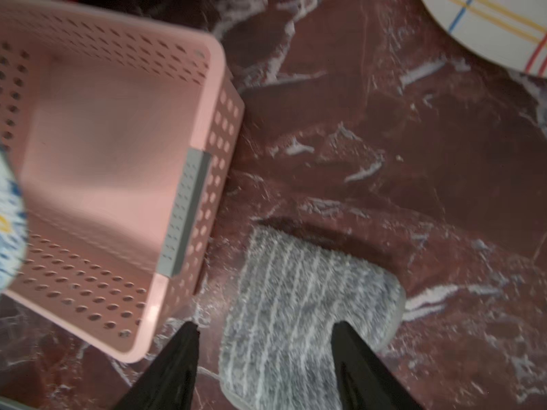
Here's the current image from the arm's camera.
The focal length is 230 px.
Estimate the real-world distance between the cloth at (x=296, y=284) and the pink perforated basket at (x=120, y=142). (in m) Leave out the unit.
0.235
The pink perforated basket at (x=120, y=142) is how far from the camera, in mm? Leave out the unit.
249
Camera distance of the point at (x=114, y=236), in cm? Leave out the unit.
25.2
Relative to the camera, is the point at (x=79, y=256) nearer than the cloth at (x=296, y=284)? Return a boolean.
False
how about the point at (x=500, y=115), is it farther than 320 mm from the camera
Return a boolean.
False
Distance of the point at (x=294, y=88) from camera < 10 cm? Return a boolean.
False
